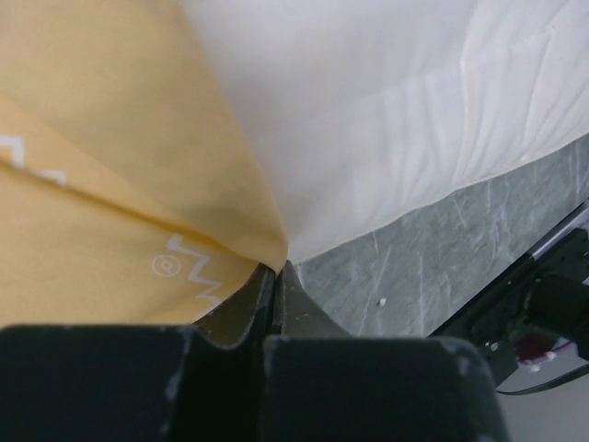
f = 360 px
* **farther from viewpoint the point at x=63, y=313 vs the point at x=262, y=271:** the point at x=63, y=313
* **the point at x=400, y=247 observed depth:** 0.335m
* **the point at x=69, y=205 depth (from camera):** 0.162m
* **depth reading for the point at x=405, y=321:** 0.357m
* **the point at x=140, y=424 z distance from camera:** 0.029m
* **measured depth of the point at x=35, y=127:** 0.149m
